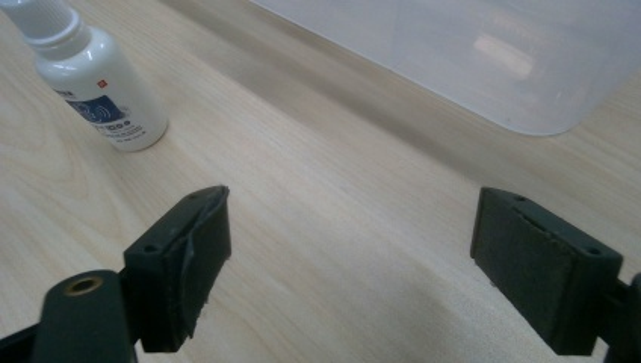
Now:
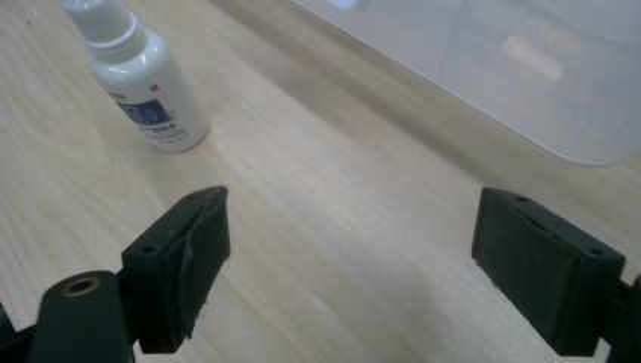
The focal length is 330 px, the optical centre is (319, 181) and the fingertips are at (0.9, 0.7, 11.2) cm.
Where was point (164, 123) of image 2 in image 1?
[117, 120]
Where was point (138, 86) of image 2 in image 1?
[85, 83]
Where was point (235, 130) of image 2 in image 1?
[193, 126]
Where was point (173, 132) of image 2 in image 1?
[129, 129]
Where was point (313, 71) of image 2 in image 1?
[271, 66]
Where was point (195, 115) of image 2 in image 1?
[151, 112]
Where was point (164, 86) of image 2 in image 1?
[113, 81]
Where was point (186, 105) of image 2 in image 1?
[140, 101]
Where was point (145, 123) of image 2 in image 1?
[99, 121]
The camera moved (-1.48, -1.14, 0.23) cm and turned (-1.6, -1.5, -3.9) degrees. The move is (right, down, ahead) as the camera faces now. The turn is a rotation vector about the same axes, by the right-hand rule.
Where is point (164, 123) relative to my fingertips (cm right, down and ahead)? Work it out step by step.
In image 1: (117, 120)
Lens distortion: small
Corrected for the turn = (117, 120) rotated by (1.6, 1.5, 3.9) degrees = (132, 98)
Parallax in x = 132 − 164 = -32 px
Pixels from centre = 132 − 319 = -187 px
Depth = (focal length × move right − pixels from centre × move ahead) / parallax = (330 × (-1.48) − (-187) × 0.23) / (-32) = (-488.4 − (-43.01)) / (-32) = -445.39 / (-32) = 13.9 cm
Right of the camera = (x − centre x) × depth / focal length = (164 − 319) × 13.9 / 330 = -6.5 cm
Down from the camera = (y − centre y) × depth / focal length = (123 − 181) × 13.9 / 330 = -2.4 cm
Offset = (right, down, depth) − fingertips = (-6.5, -2.4, 13.9) − (0.9, 0.7, 11.2) = (-7.4, -3.1, 2.7) cm
If I closed now, would that point be between the fingertips? no
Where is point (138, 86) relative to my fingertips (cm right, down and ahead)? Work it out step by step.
In image 1: (85, 83)
Lens distortion: small
Corrected for the turn = (85, 83) rotated by (1.6, 1.5, 3.9) degrees = (103, 59)
Parallax in x = 103 − 138 = -35 px
Pixels from centre = 103 − 319 = -216 px
Depth = (focal length × move right − pixels from centre × move ahead) / parallax = (330 × (-1.48) − (-216) × 0.23) / (-35) = (-488.4 − (-49.68)) / (-35) = -438.72 / (-35) = 12.5 cm
Right of the camera = (x − centre x) × depth / focal length = (138 − 319) × 12.5 / 330 = -6.9 cm
Down from the camera = (y − centre y) × depth / focal length = (86 − 181) × 12.5 / 330 = -3.6 cm
Offset = (right, down, depth) − fingertips = (-6.9, -3.6, 12.5) − (0.9, 0.7, 11.2) = (-7.8, -4.3, 1.3) cm
If I closed now, would that point be between the fingertips? no
